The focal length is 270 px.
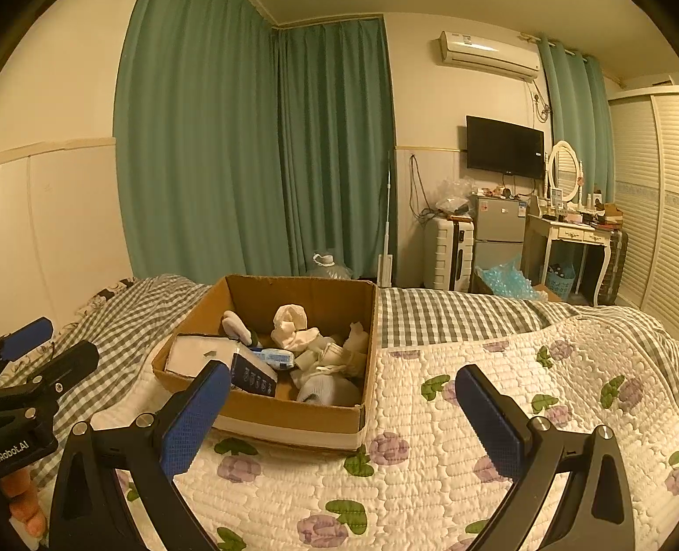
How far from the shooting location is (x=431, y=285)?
1878 mm

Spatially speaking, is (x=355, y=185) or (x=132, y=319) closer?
(x=132, y=319)

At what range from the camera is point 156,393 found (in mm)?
303

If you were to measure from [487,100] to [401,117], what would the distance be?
2.475ft

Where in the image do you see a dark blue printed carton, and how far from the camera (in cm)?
(253, 377), 25.2 cm

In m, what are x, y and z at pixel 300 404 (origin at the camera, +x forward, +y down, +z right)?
(0.193, 0.100, -0.031)

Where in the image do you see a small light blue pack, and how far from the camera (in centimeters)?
(277, 358), 31.3 centimeters

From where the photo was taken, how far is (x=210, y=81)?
3.361 feet

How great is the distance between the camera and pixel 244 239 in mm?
1566

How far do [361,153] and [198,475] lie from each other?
220.5 centimetres

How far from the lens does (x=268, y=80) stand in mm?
1654

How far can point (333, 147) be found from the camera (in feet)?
6.63

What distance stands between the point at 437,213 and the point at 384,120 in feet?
2.86

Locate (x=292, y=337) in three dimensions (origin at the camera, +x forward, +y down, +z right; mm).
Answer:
(344, 80, -61)

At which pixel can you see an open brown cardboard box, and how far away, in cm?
(296, 415), 20.2 cm

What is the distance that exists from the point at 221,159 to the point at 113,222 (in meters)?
0.80

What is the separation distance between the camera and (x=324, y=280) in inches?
13.81

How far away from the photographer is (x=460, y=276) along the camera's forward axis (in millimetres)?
1727

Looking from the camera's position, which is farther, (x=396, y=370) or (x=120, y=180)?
(x=120, y=180)

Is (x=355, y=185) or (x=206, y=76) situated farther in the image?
(x=355, y=185)
